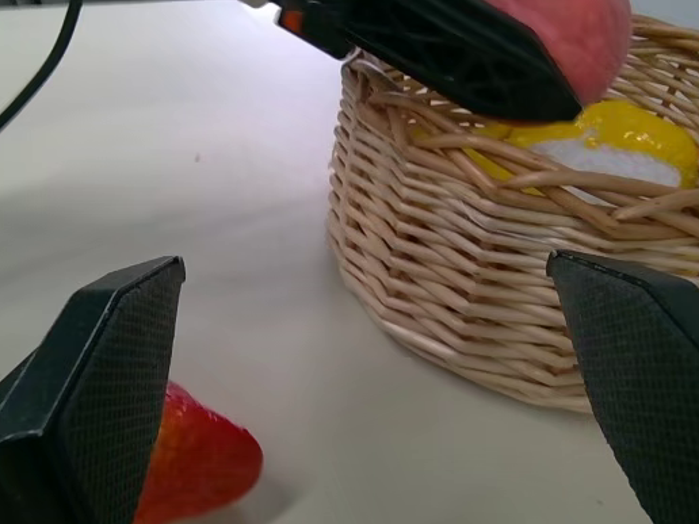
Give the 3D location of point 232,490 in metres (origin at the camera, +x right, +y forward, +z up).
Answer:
(-0.035, 0.158, -0.068)

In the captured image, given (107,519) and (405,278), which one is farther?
(405,278)

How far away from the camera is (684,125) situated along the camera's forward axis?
28.1 cm

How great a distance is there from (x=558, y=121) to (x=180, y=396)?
0.441 feet

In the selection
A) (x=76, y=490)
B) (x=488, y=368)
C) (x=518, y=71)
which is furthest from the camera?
(x=488, y=368)

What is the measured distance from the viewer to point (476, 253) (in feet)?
0.588

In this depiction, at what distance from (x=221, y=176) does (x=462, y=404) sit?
197 mm

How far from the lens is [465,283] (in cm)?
18.8

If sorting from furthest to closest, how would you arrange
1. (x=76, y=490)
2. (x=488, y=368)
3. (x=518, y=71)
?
(x=488, y=368)
(x=518, y=71)
(x=76, y=490)

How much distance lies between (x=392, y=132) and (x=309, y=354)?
0.314 ft

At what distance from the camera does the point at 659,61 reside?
28.6 cm

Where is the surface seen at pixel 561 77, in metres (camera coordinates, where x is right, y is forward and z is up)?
(0.056, 0.143, 0.049)

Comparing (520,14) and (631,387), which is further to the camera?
(520,14)

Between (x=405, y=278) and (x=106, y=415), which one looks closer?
(x=106, y=415)

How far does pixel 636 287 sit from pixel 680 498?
1.09 inches

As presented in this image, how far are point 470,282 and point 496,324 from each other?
21 mm

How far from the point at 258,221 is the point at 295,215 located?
0.021 meters

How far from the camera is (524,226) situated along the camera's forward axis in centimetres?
16.7

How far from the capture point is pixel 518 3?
0.164m

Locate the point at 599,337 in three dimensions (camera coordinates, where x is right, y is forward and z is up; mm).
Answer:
(40, 89, -12)

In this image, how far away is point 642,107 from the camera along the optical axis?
0.295 meters

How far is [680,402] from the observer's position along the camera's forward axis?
0.229 ft

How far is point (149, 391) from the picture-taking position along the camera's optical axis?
0.264ft
